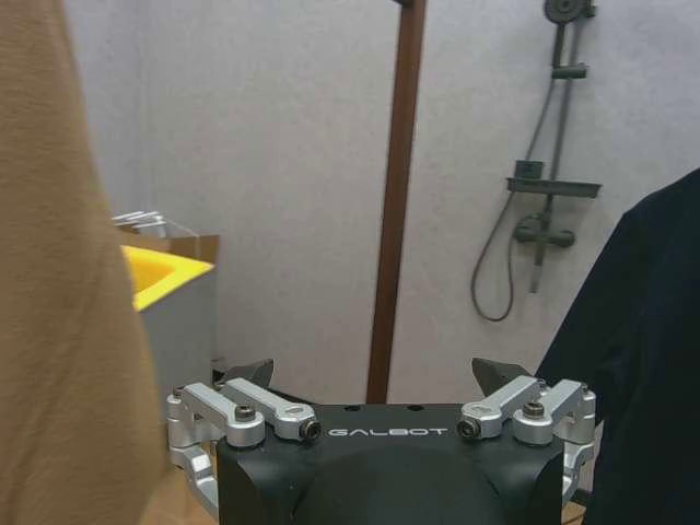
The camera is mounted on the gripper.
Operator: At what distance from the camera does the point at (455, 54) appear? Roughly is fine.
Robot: I'd estimate 130cm.
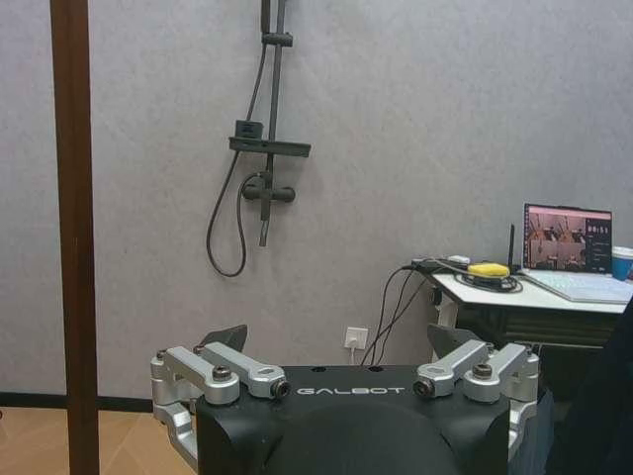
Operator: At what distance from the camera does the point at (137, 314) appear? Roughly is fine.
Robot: I'd estimate 128cm.
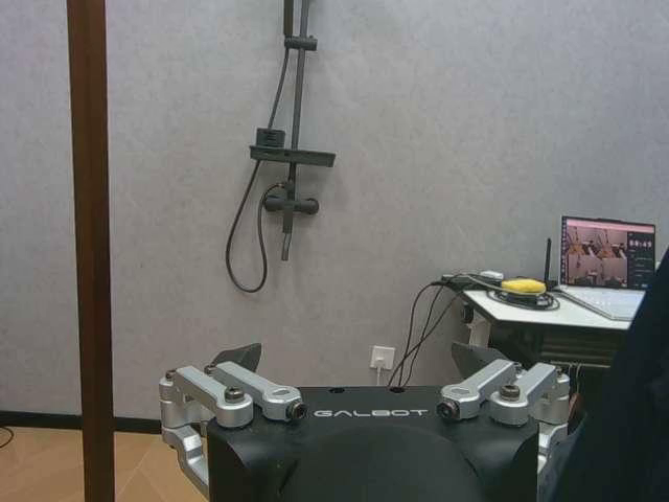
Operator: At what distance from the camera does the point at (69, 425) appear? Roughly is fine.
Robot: I'd estimate 134cm.
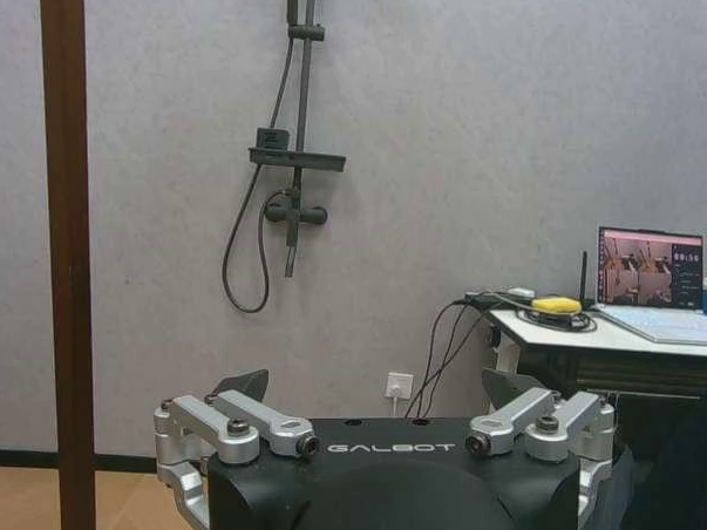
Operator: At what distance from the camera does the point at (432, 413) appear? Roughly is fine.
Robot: I'd estimate 135cm.
